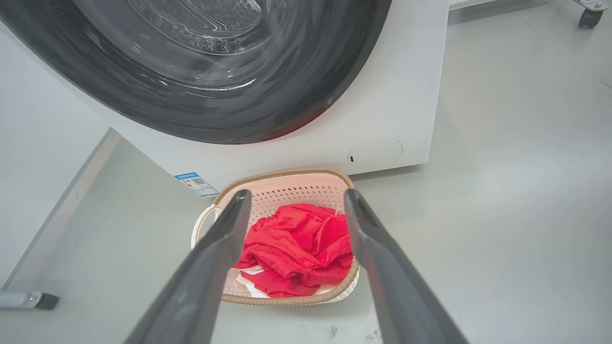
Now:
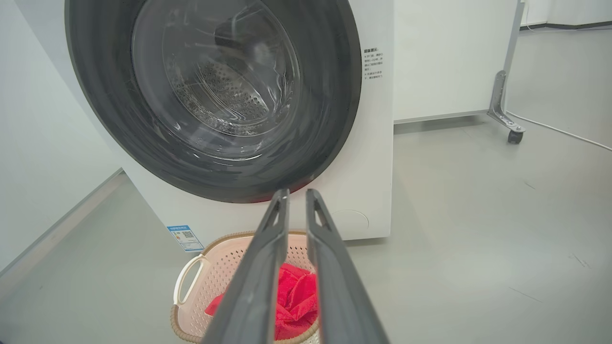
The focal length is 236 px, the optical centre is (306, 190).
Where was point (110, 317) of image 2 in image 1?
[146, 265]
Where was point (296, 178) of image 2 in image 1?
[309, 105]
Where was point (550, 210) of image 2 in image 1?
out of view
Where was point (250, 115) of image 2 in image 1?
[237, 22]
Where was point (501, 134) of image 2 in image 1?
[569, 16]
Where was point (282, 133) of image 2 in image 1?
[282, 40]
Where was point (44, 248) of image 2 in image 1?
[71, 206]
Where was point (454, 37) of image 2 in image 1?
out of view
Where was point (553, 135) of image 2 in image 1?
out of view
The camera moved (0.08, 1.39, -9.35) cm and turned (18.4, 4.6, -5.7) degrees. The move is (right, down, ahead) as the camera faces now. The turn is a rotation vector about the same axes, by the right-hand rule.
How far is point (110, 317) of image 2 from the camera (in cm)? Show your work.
In image 1: (146, 265)
Lens distortion: too large to triangulate
Depth: about 64.6 cm
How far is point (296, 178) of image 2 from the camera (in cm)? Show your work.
In image 1: (309, 105)
Lens distortion: small
With the camera's turn undone = (309, 105) rotated by (-18.4, -4.6, 5.7) degrees = (295, 184)
Disparity in y = 184 - 178 = 6 px, too small to triangulate
Depth: about 49.8 cm
